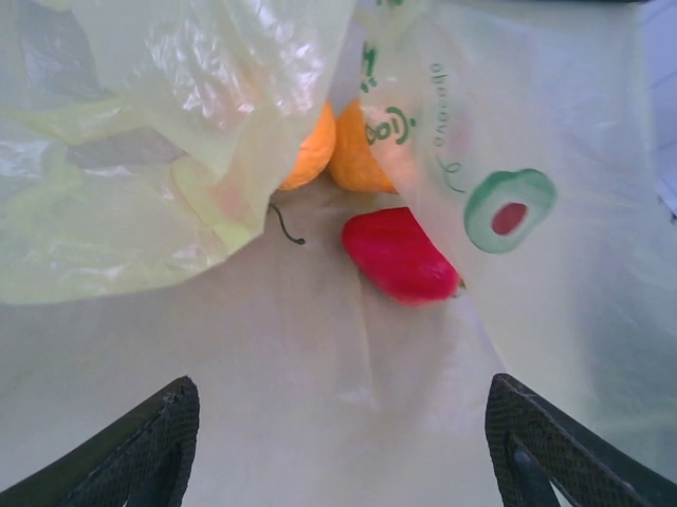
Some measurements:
The camera sees pixel (19, 231) at a depth of 17.6 cm.
The distance between the lens and the red fruit near (400, 256) is 23.4 cm.
The 3D distance between the red fruit near (400, 256) and pixel (432, 482) comes to 13.4 cm.
The image puts pixel (574, 479) at a depth of 6.1 cm.
The vector from pixel (315, 381) to pixel (669, 149) has a length of 51.9 cm.
Looking through the camera, pixel (315, 381) is about 22.7 cm away.
